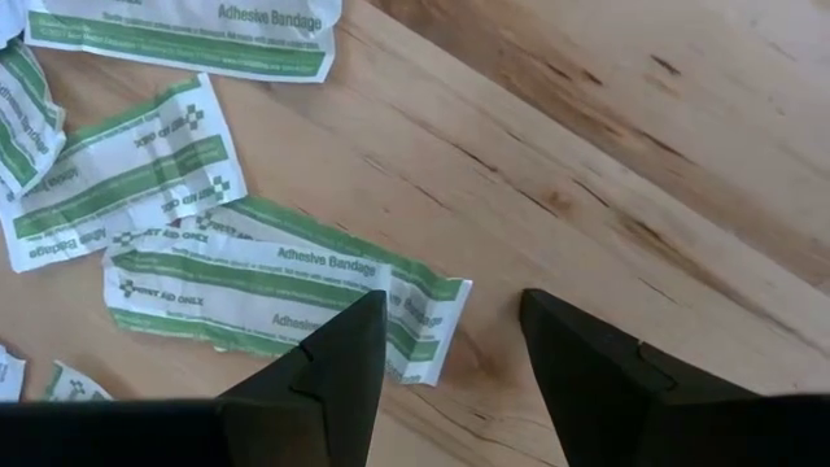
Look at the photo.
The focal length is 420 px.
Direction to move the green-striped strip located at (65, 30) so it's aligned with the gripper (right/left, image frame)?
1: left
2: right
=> 2: right
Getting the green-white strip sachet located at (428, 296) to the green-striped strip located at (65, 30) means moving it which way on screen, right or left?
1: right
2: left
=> 2: left
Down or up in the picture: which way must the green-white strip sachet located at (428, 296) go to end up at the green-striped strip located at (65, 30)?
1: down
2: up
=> 2: up
